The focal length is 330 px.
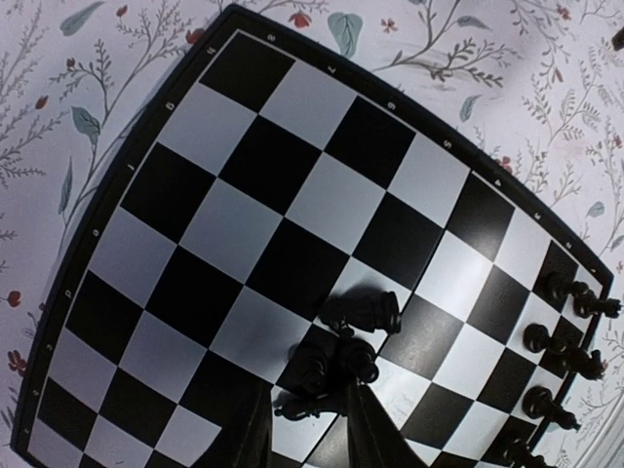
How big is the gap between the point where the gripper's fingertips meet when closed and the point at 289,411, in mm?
38

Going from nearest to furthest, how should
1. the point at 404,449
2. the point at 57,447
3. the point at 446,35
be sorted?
1. the point at 404,449
2. the point at 57,447
3. the point at 446,35

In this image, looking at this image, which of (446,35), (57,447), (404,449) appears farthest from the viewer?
(446,35)

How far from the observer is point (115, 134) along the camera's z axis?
142 mm

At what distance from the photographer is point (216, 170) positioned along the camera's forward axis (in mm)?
130

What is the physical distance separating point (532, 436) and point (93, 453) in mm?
248

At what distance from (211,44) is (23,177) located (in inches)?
4.91

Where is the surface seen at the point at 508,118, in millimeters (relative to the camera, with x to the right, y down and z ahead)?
(118, -66, 165)

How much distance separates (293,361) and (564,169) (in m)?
0.199

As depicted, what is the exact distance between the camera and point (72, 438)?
4.60 inches

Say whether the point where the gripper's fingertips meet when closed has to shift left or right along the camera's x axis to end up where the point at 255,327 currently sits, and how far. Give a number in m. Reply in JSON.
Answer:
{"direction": "left", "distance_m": 0.022}

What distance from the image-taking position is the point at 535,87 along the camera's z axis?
0.170 metres

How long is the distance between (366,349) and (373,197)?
0.206 feet

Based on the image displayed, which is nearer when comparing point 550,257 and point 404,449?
point 404,449

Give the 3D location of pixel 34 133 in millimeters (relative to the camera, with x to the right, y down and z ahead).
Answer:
(-152, -53, 136)

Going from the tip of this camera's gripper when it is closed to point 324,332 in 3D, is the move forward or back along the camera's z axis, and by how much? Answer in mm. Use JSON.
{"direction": "forward", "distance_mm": 39}

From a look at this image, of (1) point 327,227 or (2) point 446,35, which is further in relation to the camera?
(2) point 446,35

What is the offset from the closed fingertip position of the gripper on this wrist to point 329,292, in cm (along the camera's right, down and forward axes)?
(0.8, -2.6, 4.0)

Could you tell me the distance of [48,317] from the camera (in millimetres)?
118

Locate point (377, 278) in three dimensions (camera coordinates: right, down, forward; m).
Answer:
(0.029, 0.020, 0.136)

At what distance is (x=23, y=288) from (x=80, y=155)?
3.13 inches

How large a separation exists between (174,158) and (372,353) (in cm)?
11.5

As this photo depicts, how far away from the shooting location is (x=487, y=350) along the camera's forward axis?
0.141 meters

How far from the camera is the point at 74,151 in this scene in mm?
138

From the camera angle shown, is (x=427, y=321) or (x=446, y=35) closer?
(x=427, y=321)

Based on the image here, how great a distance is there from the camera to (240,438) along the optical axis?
6.3cm

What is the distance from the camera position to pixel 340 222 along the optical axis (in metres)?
0.135
